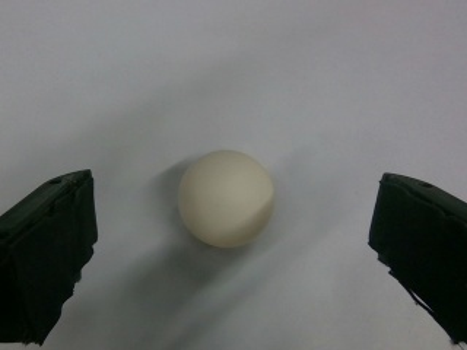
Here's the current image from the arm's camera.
- Can I get the width of the smooth cream ball near (226, 191)?
A. 0.037 meters B. 0.059 meters C. 0.092 meters
- A.
- Where along the depth axis is the smooth cream ball near (226, 191), counting from the camera?
A. 0.116 meters B. 0.372 meters C. 0.208 meters D. 0.665 meters
- A.
